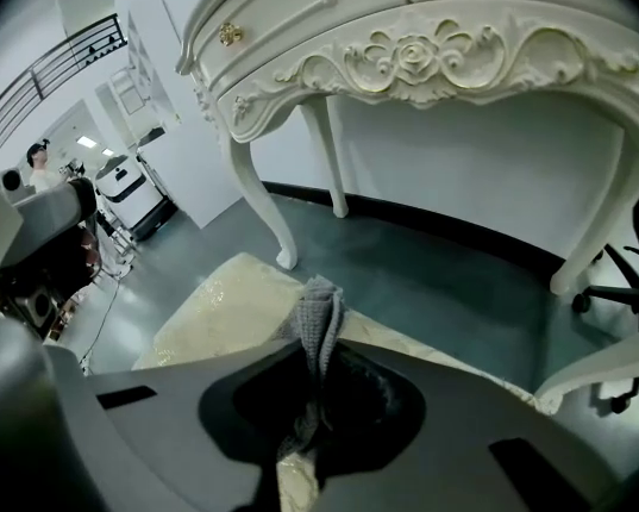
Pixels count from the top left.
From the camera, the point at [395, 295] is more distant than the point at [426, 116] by 182mm.
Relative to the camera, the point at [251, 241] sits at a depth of 1026mm.
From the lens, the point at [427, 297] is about 519mm away.
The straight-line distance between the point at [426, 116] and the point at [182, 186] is 1515mm.
